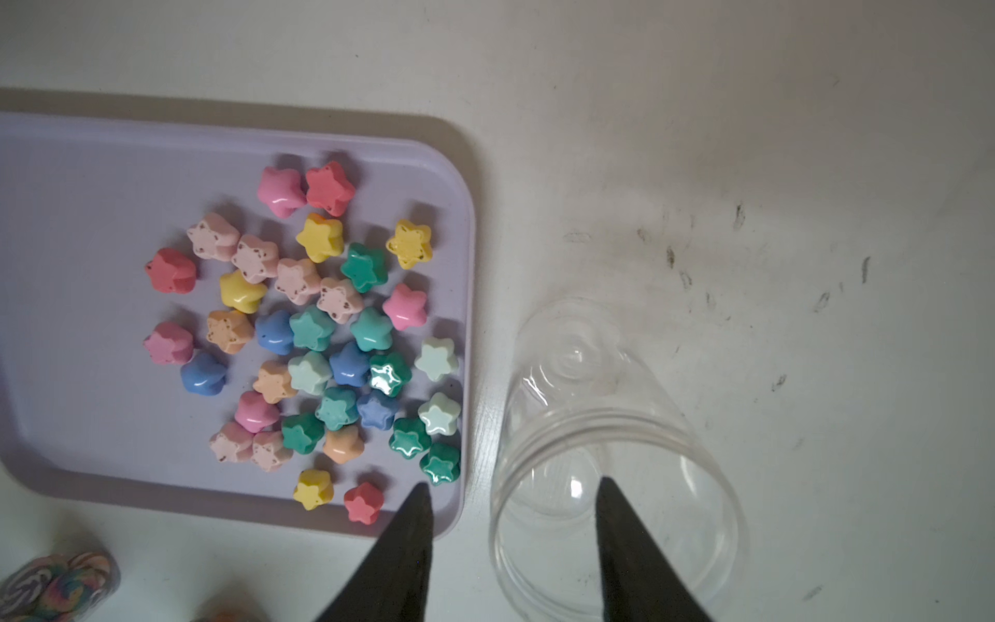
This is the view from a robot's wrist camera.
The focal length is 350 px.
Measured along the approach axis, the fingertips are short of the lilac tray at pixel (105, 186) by fourteen centimetres.
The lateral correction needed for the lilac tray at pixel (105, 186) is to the left.
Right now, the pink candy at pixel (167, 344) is twenty-three centimetres from the gripper tips.
